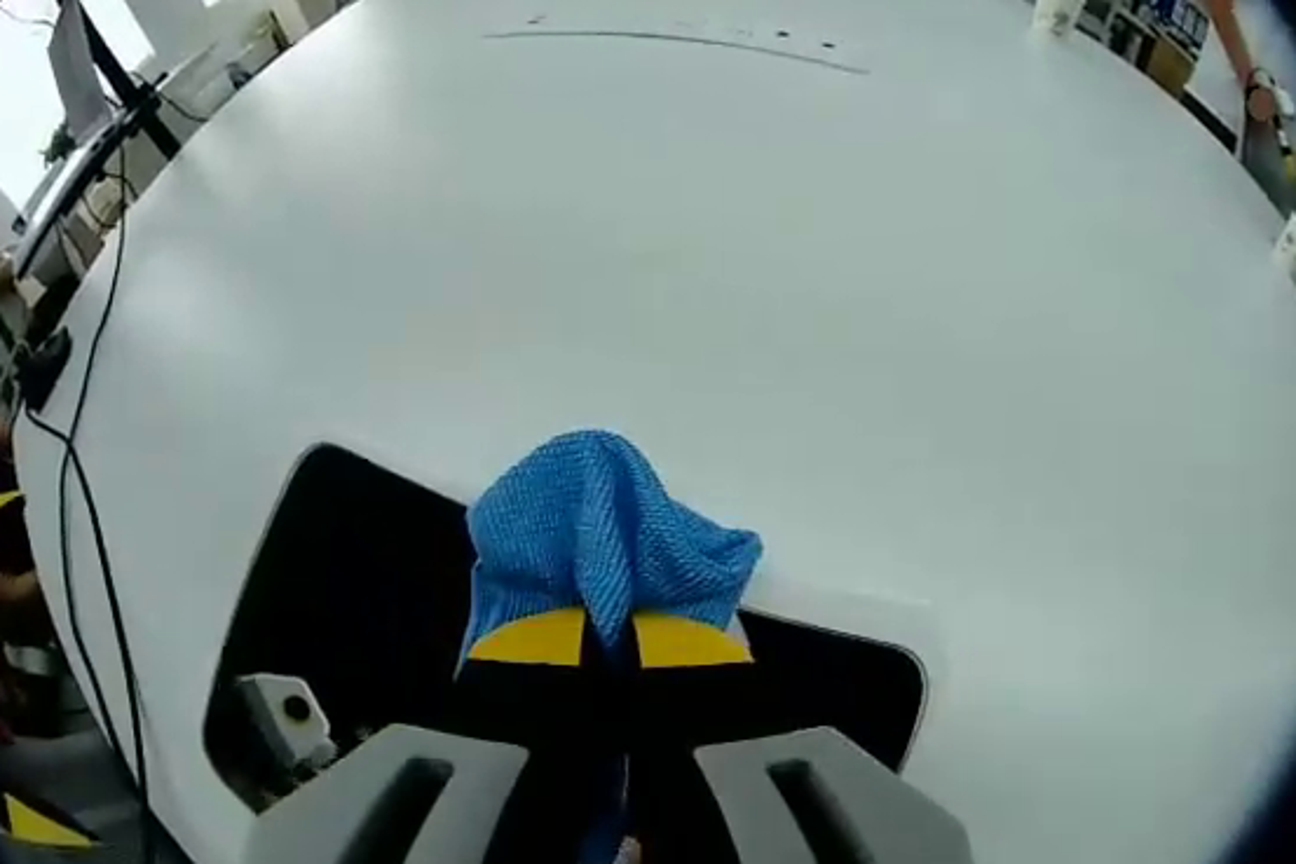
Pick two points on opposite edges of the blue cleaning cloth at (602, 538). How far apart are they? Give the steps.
Real size: about 6.4 cm
Edge pixels: (476, 547), (738, 530)
Apparent size = sqrt((738 - 476)^2 + (547 - 530)^2) = 263 px
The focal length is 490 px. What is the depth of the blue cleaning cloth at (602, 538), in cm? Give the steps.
Depth = focal length * real size / apparent size = 490 * 6.4 / 263 = 11.9 cm
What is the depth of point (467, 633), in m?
0.121
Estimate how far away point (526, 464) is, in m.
0.121
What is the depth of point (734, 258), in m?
0.180
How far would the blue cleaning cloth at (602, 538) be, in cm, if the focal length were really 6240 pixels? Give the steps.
Depth = focal length * real size / apparent size = 6240 * 6.4 / 263 = 151.8 cm
